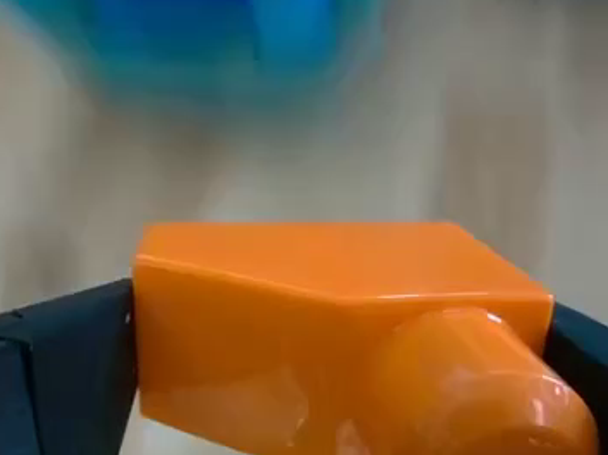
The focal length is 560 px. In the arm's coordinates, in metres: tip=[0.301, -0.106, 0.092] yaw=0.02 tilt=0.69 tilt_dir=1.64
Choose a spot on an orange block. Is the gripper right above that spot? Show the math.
Orange block: pixel (343, 345)
Where the gripper would land: (310, 307)
Offset right in the picture ~ 0.004 m
Offset up in the picture ~ -0.010 m
Picture right, in the arm's axes = (cos(yaw), sin(yaw)) = (cos(0.02), sin(0.02)) = (1.000, 0.020)
Picture up, in the arm's axes = (-sin(yaw), cos(yaw)) = (-0.020, 1.000)
Move = offset right * picture right + offset up * picture up = 0.004 * (1.000, 0.020) + (-0.010) * (-0.020, 1.000) = (0.004, -0.010) m
Goal = tip + move = (0.301, -0.106) + (0.004, -0.010) = (0.305, -0.116) m
Length of the move = sqrt(0.004**2 + (-0.010)**2) = 0.011 m
Lined up (within 0.02 m)? 0.011 < 0.02, so yes
